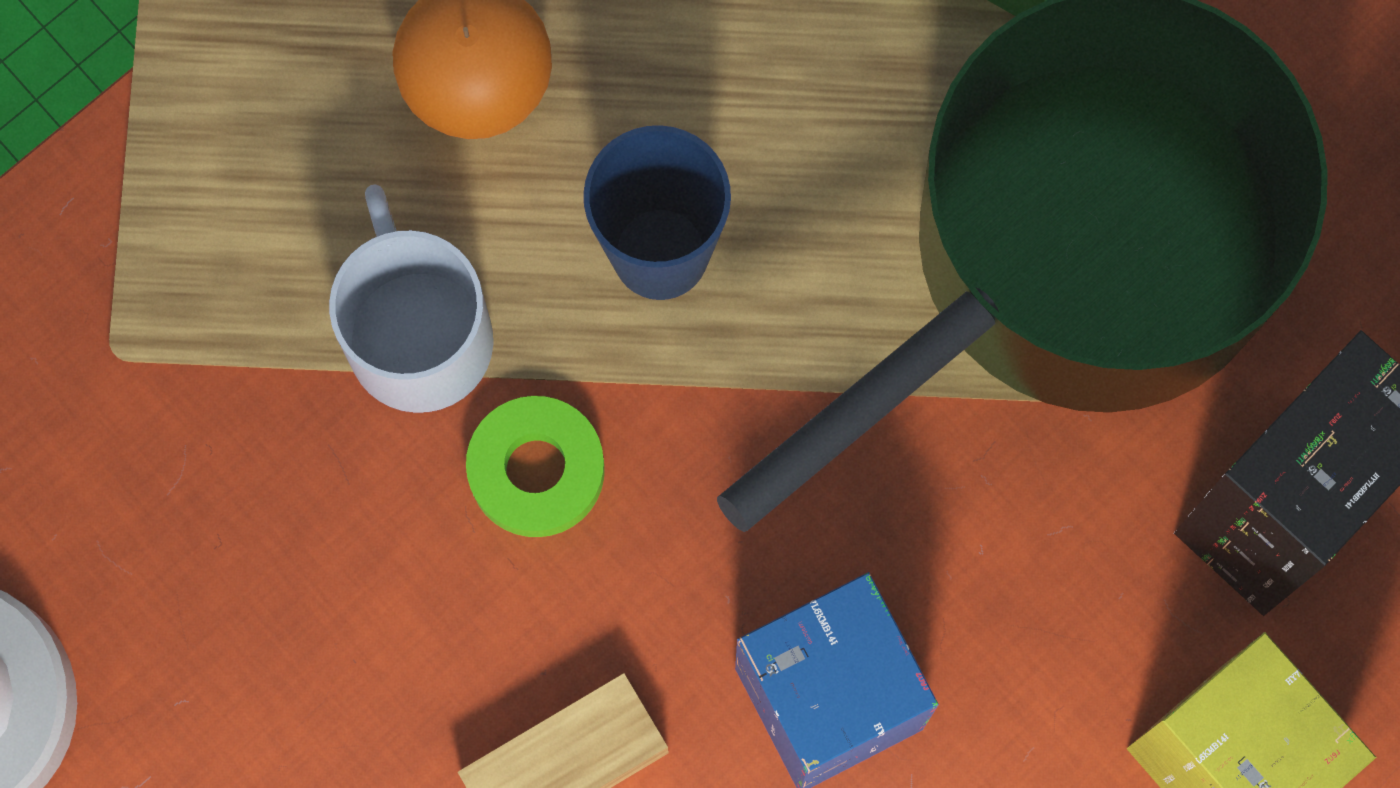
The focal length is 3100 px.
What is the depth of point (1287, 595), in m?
1.554
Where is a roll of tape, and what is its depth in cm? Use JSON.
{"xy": [518, 431], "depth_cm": 162.6}
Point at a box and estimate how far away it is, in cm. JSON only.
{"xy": [834, 682], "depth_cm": 149.9}
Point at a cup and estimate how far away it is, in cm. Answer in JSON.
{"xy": [657, 208], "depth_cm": 166.3}
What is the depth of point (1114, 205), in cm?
166.5
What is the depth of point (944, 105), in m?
1.561
